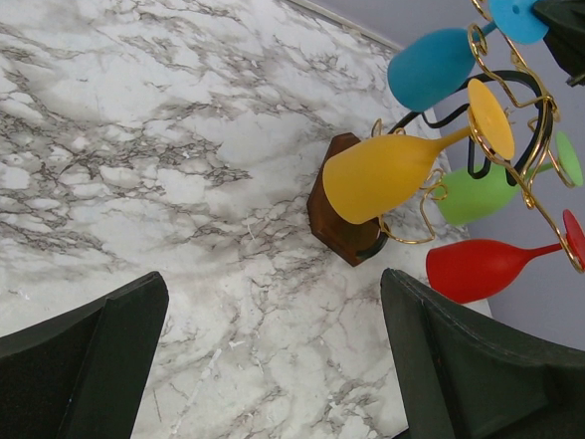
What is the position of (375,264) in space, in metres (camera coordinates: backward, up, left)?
(-0.618, -0.071, -0.132)

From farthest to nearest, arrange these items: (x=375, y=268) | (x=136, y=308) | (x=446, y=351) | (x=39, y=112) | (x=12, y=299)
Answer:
1. (x=375, y=268)
2. (x=39, y=112)
3. (x=12, y=299)
4. (x=136, y=308)
5. (x=446, y=351)

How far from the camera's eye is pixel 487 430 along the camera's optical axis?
0.232 ft

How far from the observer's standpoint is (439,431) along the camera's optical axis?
0.307 ft

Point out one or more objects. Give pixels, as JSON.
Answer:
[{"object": "rack", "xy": [512, 134]}]

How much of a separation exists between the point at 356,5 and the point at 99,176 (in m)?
0.626

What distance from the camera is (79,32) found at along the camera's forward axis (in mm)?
419

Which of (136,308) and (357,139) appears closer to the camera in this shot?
(136,308)

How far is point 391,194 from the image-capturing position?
0.388m

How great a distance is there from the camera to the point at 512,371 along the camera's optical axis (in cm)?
6.3

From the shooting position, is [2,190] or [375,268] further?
[375,268]

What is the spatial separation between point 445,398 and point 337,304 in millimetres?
459

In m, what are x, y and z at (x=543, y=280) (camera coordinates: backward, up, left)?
(-0.769, -0.121, -0.502)

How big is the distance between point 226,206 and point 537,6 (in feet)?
1.240

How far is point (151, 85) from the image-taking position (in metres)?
0.457

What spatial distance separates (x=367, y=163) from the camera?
388 millimetres

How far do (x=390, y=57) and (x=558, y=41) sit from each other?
50.6 cm

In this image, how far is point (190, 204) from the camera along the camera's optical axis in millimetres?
443
